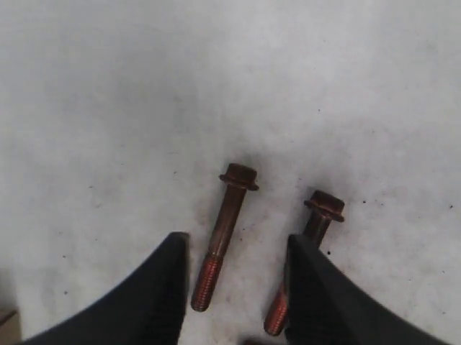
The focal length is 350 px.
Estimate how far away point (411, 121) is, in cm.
18.6
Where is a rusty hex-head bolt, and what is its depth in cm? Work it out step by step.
Position in the image: (239, 177)
Edges: (214, 289), (242, 165)
Size in pixels = sqrt((242 - 214)^2 + (289 - 165)^2) = 127 px
Physical size: about 6.4 cm
Depth = focal length * physical size / size in pixels = 350 * 6.4 / 127 = 17.6 cm
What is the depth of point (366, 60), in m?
0.18
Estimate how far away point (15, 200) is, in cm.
18.1
